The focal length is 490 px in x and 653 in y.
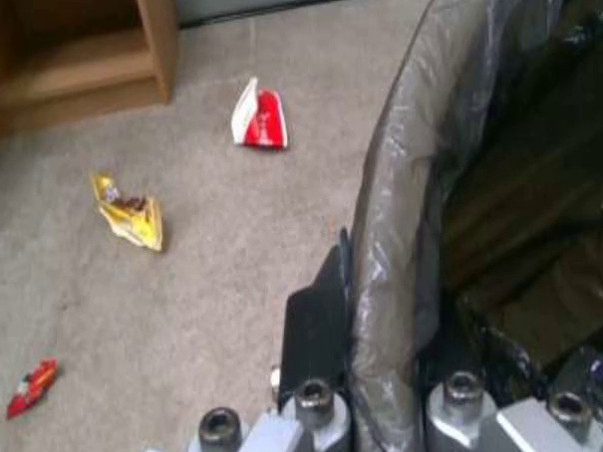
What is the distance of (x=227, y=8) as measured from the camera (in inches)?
51.49

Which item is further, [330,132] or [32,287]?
[330,132]

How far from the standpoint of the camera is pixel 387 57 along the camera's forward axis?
1.105 metres

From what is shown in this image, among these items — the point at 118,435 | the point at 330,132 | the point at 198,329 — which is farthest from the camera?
the point at 330,132

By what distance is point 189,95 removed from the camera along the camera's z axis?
1.102 meters

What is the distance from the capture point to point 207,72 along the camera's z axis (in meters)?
1.157

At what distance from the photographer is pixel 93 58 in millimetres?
1124

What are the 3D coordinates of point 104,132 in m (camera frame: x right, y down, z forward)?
(-0.409, -0.144, 1.048)

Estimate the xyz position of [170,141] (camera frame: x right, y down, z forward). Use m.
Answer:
(-0.258, -0.124, 0.998)

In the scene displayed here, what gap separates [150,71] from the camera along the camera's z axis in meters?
1.073

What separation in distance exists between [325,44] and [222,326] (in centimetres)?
66.3

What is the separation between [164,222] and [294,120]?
30.2 cm

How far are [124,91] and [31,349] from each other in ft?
1.697

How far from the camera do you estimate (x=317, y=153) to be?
917 millimetres

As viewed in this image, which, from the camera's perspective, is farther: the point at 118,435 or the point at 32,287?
the point at 32,287

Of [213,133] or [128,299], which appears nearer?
[128,299]

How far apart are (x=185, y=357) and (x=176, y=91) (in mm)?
590

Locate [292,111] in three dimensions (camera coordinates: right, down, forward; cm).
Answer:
(-1.7, -17.3, 101.4)

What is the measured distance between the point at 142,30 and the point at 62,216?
17.41 inches

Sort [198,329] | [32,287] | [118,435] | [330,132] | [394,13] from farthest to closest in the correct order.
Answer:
[394,13]
[330,132]
[32,287]
[198,329]
[118,435]

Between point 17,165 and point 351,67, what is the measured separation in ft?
2.322

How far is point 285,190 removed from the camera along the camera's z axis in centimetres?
86.2

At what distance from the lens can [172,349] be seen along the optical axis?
2.225 feet
